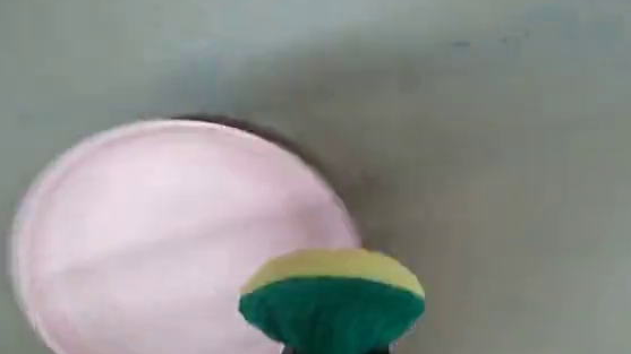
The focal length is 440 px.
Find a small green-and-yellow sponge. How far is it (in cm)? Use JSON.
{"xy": [332, 314], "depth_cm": 13.1}
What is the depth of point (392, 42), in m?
0.25
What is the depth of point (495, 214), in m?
0.30
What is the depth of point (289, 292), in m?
0.13
